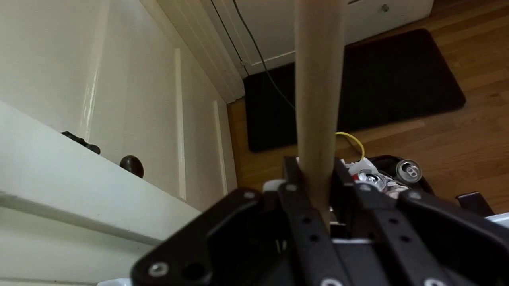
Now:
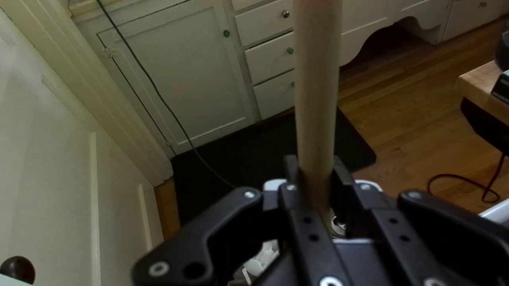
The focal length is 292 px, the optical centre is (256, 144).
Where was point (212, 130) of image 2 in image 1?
[287, 53]
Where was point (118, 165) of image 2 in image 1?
[198, 82]
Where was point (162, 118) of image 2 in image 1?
[239, 38]
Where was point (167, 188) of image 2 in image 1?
[238, 107]
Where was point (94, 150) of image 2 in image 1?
[179, 67]
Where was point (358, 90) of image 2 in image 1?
[463, 19]
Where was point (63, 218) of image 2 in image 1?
[158, 127]
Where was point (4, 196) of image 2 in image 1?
[118, 105]
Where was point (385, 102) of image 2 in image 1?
[495, 36]
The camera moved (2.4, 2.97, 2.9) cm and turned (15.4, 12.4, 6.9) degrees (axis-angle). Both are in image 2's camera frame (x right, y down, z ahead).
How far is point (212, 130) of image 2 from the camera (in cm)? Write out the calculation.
In image 1: (287, 53)
Lens distortion: small
With the camera's turn undone = (287, 53) rotated by (-15.4, -12.4, -6.9) degrees = (217, 135)
Shift in x = 217 - 212 = 5 px, too small to triangulate
Depth by eye: about 162.7 cm
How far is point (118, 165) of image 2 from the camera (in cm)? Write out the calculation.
In image 1: (198, 82)
Lens distortion: small
With the camera's turn undone = (198, 82) rotated by (-15.4, -12.4, -6.9) degrees = (127, 172)
Shift in x = 127 - 118 = 9 px, too small to triangulate
Depth by eye: about 121.8 cm
